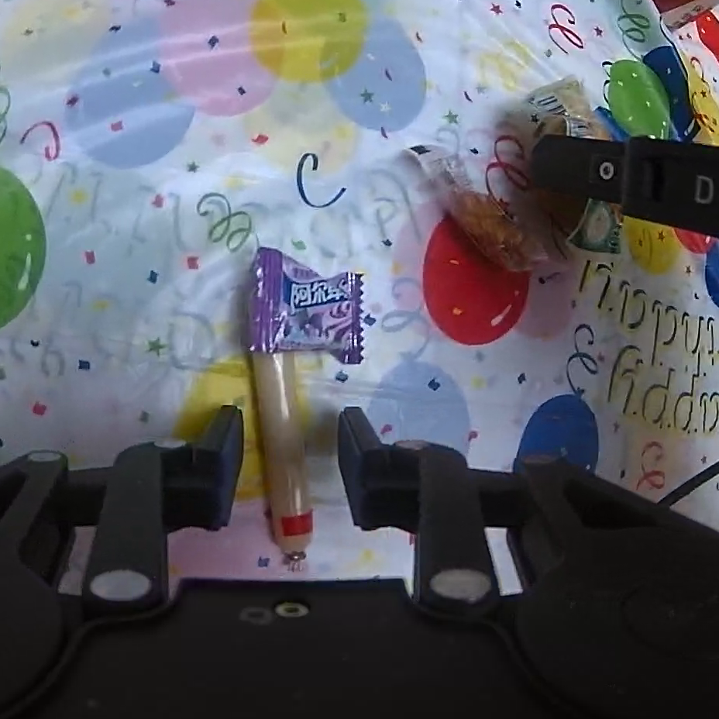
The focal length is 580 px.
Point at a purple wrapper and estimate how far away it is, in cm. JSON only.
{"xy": [298, 311], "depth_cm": 16.7}
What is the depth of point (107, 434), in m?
0.161
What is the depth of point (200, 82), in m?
0.184
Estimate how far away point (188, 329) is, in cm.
17.1
